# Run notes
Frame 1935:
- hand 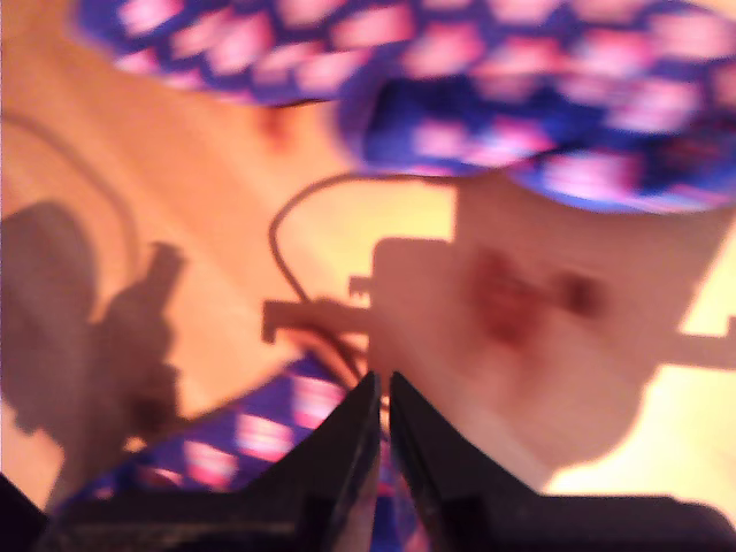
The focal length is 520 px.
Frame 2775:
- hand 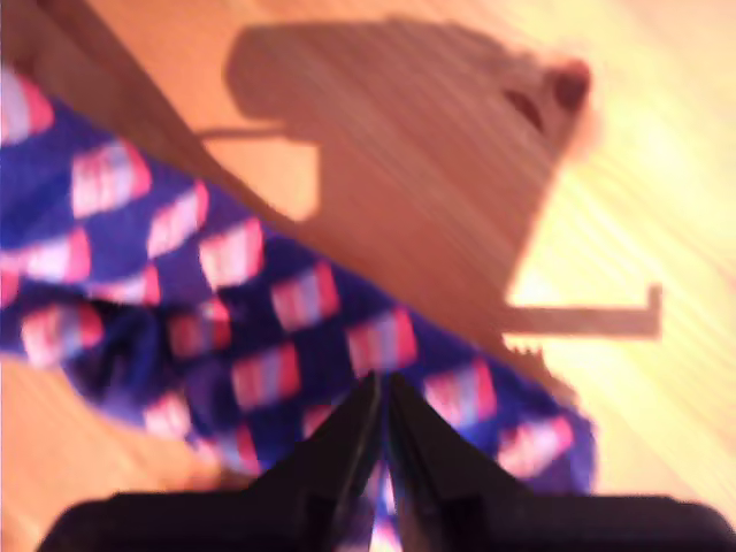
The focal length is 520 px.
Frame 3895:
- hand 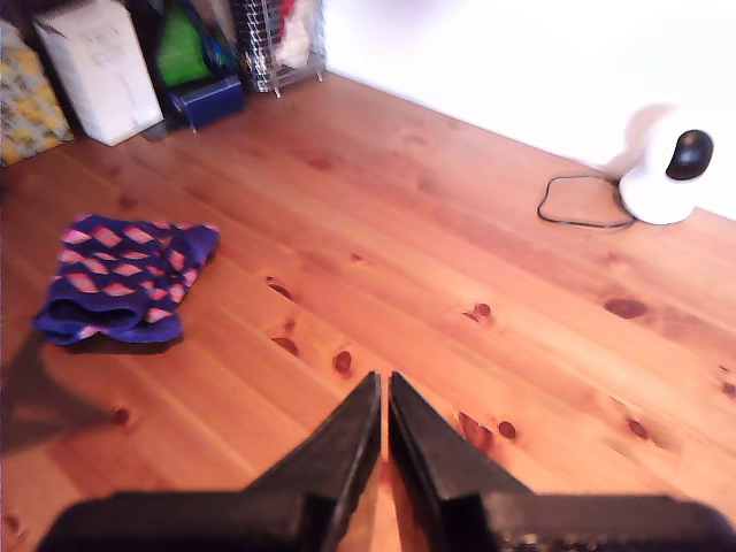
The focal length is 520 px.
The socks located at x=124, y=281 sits 47.4 centimeters from the camera.
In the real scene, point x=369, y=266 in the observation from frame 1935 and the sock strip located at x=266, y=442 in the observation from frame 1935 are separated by 9.3 centimeters, point to point.
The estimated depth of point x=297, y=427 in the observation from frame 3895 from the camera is 41.9 centimeters.
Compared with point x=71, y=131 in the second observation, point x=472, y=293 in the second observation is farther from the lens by 3.1 centimeters.
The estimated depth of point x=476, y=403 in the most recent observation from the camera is 43.4 centimeters.
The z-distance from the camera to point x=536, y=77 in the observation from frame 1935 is 17.2 centimeters.
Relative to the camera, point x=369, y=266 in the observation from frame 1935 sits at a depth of 22.2 centimeters.
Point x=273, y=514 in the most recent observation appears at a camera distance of 5.5 centimeters.
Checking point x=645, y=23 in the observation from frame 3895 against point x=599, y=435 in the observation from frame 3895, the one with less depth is point x=599, y=435 in the observation from frame 3895.
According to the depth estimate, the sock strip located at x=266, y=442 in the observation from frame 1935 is 23.7 centimeters from the camera.
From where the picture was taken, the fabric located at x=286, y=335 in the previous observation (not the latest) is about 16.2 centimeters away.
